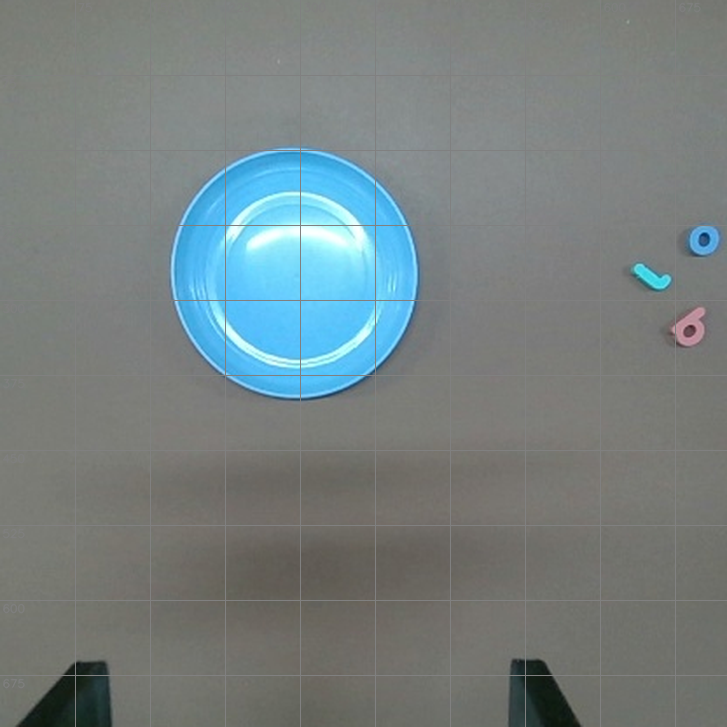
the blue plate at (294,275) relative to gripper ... left: 1.6 in, then up: 5.7 in, then forward: 16.3 in
